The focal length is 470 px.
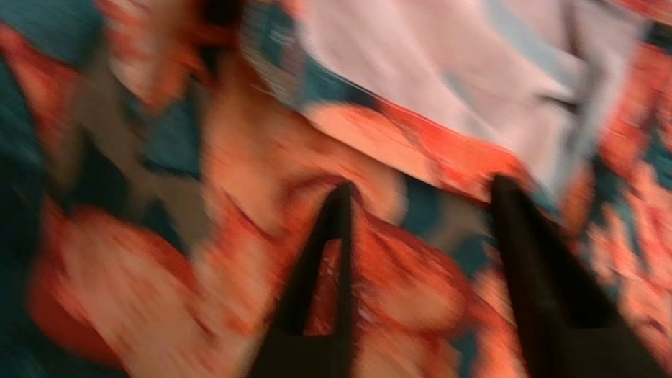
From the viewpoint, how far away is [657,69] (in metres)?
0.294

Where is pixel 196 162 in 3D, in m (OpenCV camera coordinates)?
(-0.047, -0.009, 0.164)

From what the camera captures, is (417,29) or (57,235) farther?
(417,29)

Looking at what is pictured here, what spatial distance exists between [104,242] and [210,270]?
0.032 meters

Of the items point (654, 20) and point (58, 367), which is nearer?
point (58, 367)

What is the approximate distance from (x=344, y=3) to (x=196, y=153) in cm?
8.9

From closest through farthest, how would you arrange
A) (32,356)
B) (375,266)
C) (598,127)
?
(32,356) < (375,266) < (598,127)

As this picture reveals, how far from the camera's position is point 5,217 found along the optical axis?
0.132 meters

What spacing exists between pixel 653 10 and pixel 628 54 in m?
0.035

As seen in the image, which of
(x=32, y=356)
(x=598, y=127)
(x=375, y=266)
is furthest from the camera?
(x=598, y=127)

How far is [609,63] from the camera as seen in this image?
291mm

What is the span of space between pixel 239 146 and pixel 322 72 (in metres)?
0.042

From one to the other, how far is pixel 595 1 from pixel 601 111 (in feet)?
0.288

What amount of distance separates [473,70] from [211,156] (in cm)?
14.2

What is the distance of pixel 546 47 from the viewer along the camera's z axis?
0.960 feet

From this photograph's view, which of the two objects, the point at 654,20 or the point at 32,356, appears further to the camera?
the point at 654,20

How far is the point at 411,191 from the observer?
0.669ft

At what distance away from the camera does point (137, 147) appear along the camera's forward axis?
153 millimetres

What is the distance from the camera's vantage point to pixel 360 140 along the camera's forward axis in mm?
185

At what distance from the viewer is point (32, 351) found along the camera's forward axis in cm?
12.8

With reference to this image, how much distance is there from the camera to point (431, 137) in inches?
8.05

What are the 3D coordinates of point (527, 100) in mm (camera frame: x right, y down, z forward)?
(104, -48, 247)

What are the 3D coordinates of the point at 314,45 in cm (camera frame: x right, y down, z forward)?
(-0.8, -5.6, 18.9)
